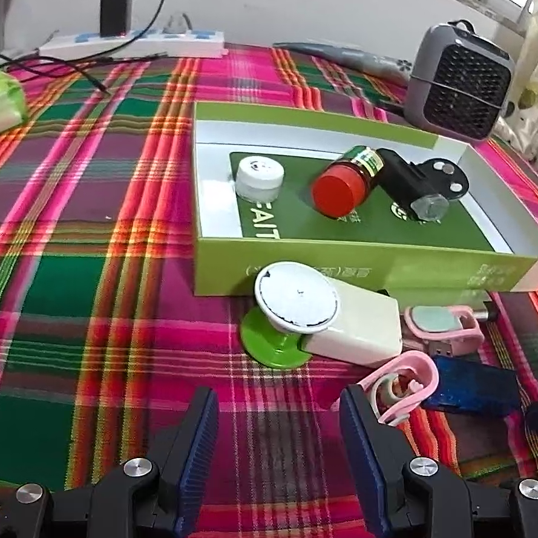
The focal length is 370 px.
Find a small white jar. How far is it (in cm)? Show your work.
Location: (259, 179)
Edge pixels: (235, 173), (281, 185)
Apparent span = sqrt((281 - 235)**2 + (185 - 173)**2) = 48 px
Actual span ~ 2.7 cm
Distance from the camera = focal length * actual span / apparent span = 370 * 2.7 / 48 = 20.8 cm
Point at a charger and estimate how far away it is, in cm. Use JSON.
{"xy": [115, 13], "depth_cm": 34.4}
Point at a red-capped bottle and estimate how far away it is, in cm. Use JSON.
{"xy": [347, 180], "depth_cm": 20.2}
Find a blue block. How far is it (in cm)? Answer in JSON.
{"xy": [474, 385], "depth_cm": 15.0}
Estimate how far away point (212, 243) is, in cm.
14.2
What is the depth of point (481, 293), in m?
0.198
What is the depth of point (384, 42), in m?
0.603
